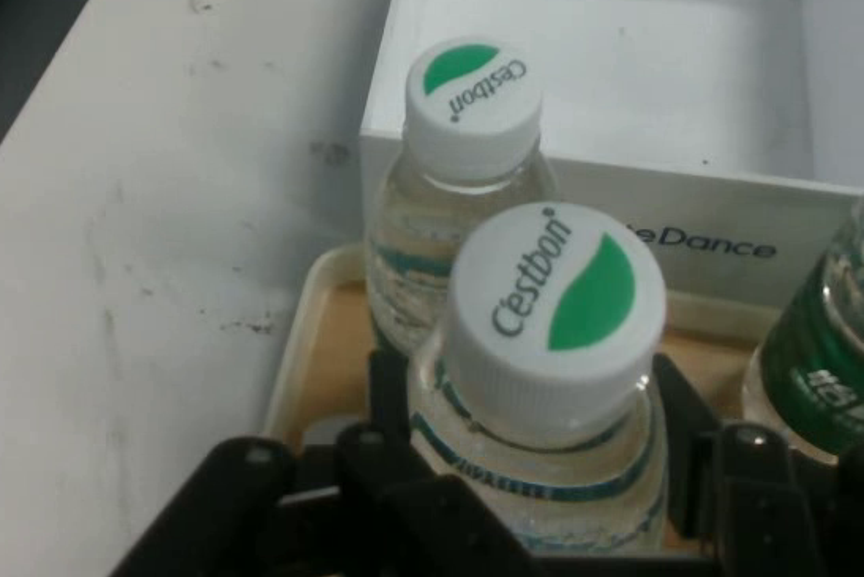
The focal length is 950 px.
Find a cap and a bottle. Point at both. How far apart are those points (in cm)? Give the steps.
Cap: pixel (473, 119), depth ≈ 21.4 cm
Bottle: pixel (536, 402), depth ≈ 14.2 cm
Gap in the image plane ≈ 5.0 cm
Depth gap = 21.4 - 14.2 = 7.2 cm
Straight-line distance = √(gap in the image plane² + depth gap²) = √(5.0² + 7.2²) = 8.8 cm
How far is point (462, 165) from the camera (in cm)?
22.0
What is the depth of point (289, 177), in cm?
44.5
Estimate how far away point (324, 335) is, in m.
0.394
